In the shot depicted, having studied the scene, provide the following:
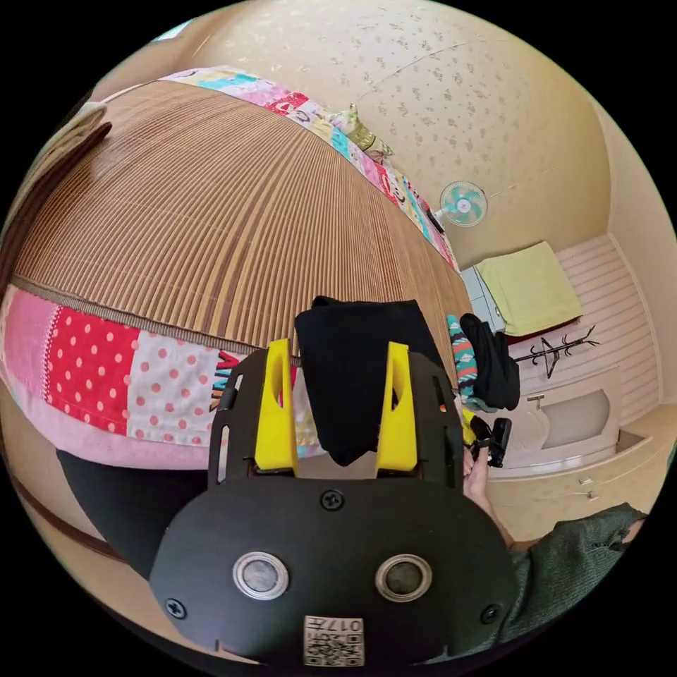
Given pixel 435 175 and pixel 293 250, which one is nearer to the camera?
pixel 293 250

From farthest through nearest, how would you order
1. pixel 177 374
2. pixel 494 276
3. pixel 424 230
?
pixel 494 276 > pixel 424 230 > pixel 177 374

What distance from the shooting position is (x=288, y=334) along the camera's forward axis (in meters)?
0.26

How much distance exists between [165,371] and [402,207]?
122.9cm

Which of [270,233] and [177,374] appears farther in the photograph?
[270,233]

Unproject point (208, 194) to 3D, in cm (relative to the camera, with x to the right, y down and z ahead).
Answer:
(-20.0, -22.8, 20.9)

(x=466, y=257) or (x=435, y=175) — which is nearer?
(x=435, y=175)

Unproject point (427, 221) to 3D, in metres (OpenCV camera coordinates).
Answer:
(0.659, -0.934, 1.259)

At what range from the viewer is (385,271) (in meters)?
0.51

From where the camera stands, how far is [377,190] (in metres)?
0.73

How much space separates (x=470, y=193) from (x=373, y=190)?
1.15m

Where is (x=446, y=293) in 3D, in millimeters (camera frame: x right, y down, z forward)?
(521, -252, 881)

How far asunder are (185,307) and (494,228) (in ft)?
9.11

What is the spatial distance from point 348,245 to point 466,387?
659 mm

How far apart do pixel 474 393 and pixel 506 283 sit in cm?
215.5

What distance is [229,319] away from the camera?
0.674 ft

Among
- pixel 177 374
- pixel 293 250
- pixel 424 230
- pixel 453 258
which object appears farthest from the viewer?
pixel 453 258

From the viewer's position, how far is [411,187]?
135.2cm

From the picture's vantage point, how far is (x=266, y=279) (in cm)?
25.2

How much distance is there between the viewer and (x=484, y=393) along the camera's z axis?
0.65 metres

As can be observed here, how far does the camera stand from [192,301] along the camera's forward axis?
177mm

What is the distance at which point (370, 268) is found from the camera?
45.7 cm

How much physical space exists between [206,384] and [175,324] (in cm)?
6.9
